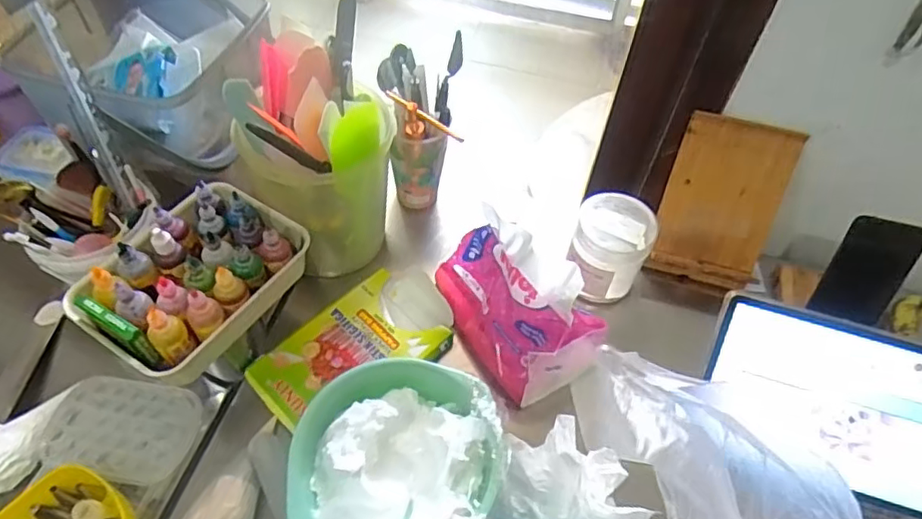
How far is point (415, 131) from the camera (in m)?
0.674
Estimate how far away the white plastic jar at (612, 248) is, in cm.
69.8
